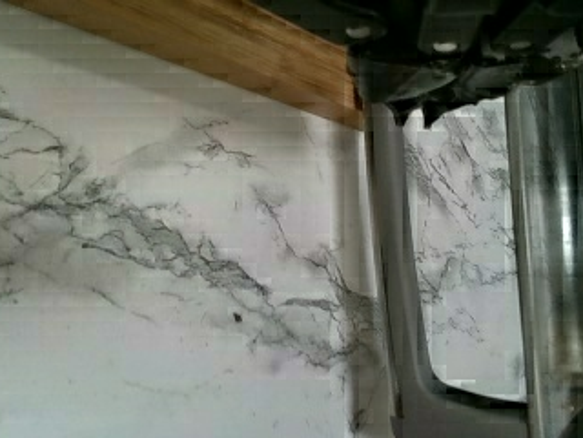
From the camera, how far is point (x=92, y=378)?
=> Roughly 7.5 inches.
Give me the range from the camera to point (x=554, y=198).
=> Roughly 14.2 inches.
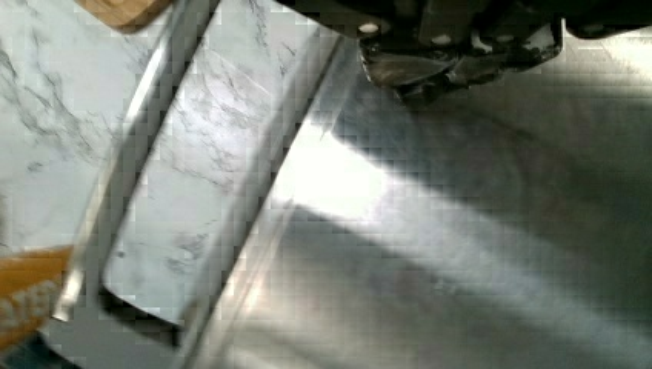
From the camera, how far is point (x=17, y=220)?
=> Roughly 16.3 inches.
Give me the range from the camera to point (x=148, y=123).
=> Roughly 7.1 inches.
